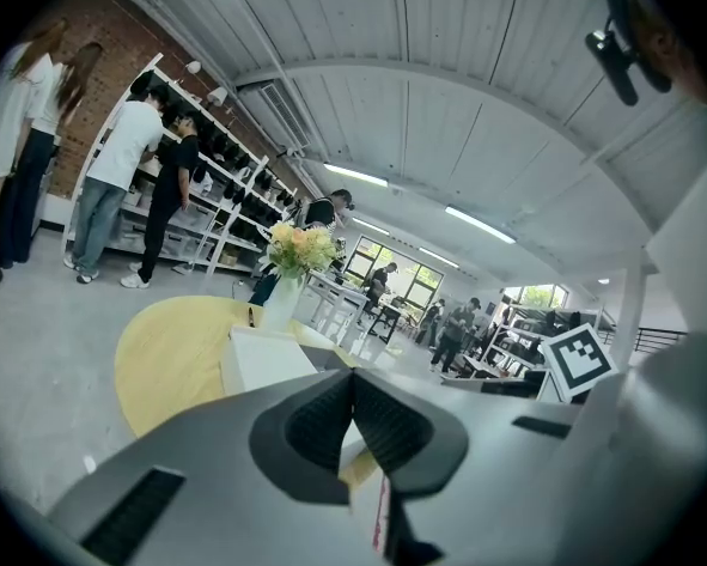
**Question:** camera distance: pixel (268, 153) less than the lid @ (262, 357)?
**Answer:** No.

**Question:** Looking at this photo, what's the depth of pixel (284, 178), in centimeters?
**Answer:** 333 cm.

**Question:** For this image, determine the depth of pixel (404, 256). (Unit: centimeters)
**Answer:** 476 cm.

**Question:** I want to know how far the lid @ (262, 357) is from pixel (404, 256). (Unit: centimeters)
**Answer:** 483 cm.

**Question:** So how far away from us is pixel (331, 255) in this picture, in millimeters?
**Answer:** 444 mm.

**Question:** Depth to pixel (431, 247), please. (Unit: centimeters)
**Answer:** 451 cm.

